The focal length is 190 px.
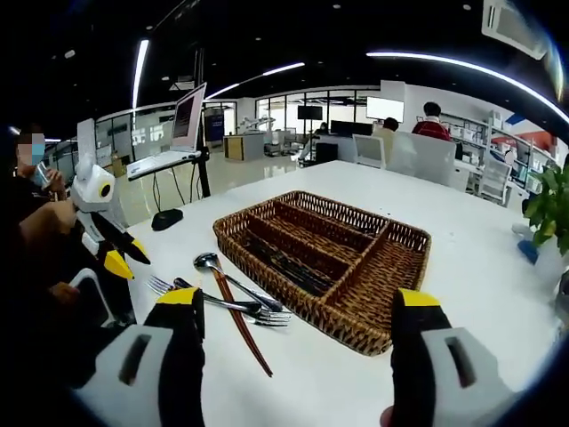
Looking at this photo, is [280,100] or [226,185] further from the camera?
[280,100]

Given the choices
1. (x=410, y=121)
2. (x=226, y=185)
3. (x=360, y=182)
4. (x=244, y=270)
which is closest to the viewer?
(x=244, y=270)

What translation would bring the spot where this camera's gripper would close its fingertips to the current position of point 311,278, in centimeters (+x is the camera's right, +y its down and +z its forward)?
(1.5, 5.3, 14.7)

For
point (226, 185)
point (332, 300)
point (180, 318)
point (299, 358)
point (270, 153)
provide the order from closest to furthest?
point (180, 318) → point (299, 358) → point (332, 300) → point (226, 185) → point (270, 153)

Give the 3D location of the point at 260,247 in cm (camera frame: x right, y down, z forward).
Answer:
(-6.5, 7.4, 34.5)

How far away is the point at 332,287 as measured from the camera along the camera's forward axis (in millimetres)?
205

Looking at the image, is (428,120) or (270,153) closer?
(428,120)

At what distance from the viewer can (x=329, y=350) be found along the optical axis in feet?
0.556

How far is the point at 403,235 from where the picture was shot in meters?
0.331

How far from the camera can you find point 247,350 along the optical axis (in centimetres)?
16.8

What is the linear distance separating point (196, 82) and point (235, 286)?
75.8 centimetres

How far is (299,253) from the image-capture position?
1.018 feet

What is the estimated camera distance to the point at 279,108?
5112 mm

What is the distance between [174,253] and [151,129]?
558.6 cm

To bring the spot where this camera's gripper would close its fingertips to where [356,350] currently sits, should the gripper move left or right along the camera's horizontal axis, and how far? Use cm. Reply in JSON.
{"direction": "right", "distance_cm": 6.0}

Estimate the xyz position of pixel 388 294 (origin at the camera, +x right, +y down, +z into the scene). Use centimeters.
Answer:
(13.9, 12.7, 23.4)

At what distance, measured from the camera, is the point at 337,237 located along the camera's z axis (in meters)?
0.352

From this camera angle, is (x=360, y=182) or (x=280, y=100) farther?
(x=280, y=100)

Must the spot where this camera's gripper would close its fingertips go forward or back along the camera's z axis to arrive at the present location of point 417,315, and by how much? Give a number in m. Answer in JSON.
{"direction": "back", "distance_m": 0.061}

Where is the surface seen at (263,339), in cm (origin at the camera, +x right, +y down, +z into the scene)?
(-3.7, 15.8, 18.5)

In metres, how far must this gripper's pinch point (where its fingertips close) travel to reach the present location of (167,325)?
0.098

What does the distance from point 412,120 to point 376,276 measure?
4669 mm

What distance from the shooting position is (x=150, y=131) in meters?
3.759

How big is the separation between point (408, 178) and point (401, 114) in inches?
78.78

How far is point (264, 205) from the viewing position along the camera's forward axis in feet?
1.394

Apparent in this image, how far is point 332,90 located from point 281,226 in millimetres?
5423

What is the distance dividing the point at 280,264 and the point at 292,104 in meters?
5.662
